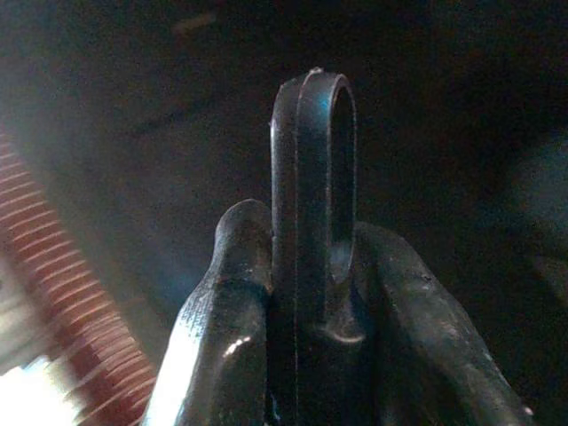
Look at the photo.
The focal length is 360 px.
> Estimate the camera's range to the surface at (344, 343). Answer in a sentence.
It's 6 cm away.
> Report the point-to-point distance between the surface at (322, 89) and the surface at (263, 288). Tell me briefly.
About 4 cm, straight-line.
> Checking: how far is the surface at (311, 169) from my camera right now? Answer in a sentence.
It's roughly 6 cm from the lens.
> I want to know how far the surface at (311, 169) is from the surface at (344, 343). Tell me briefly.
Just about 3 cm.
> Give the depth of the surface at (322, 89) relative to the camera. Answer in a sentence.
I'd estimate 6 cm.
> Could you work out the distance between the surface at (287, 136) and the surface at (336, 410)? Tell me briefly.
Best guess: 5 cm.
